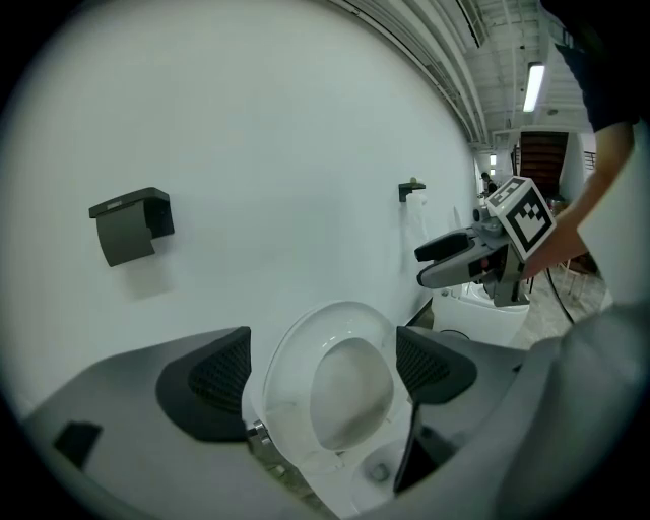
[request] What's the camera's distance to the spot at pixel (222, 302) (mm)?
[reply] About 382 mm from the camera.
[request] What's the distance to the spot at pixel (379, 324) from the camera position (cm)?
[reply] The depth is 31.5 cm.
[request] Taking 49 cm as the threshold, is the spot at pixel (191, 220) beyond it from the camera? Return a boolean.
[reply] false
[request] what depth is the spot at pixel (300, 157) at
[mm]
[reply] 436 mm from the camera.
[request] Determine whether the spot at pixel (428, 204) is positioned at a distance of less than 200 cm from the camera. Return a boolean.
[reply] true
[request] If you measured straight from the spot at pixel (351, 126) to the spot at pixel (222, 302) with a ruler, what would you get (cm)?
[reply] My estimate is 80.4 cm.
